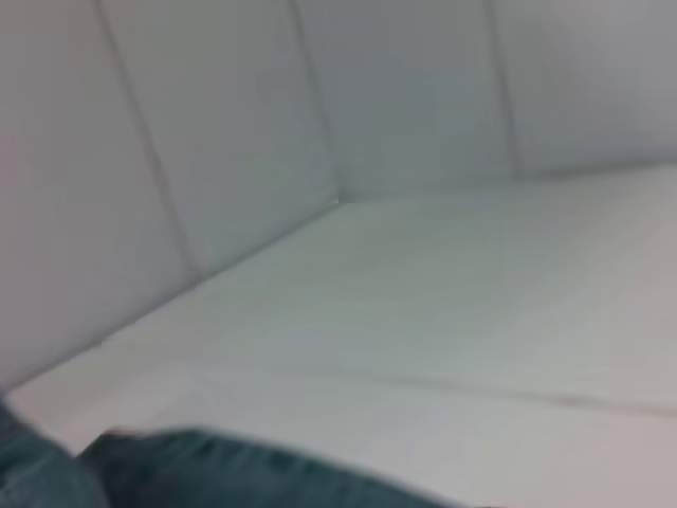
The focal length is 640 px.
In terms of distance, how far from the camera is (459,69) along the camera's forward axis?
0.817 meters

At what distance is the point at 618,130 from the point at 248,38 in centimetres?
48.5

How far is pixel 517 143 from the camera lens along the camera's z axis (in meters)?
0.816

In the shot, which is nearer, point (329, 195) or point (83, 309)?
point (83, 309)

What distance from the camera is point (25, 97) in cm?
66.6

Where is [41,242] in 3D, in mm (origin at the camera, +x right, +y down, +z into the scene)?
(-322, -13, 685)

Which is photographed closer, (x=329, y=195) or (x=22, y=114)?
(x=22, y=114)

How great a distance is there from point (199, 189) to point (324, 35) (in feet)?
0.929

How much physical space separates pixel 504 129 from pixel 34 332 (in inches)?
23.56

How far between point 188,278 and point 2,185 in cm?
24.3

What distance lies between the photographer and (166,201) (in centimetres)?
79.0

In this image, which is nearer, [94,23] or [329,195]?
[94,23]

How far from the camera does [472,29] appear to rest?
787 millimetres

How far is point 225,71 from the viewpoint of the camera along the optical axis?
84.4 cm

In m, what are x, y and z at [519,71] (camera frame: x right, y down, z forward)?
(0.210, -0.222, 0.778)

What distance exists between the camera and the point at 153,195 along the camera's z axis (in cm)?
77.8

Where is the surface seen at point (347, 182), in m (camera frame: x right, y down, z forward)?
(0.003, -0.112, 0.983)

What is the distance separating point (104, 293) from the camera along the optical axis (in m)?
0.739

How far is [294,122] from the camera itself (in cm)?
93.6

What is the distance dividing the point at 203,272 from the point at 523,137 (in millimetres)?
443

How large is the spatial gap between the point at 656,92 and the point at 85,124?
0.630 metres
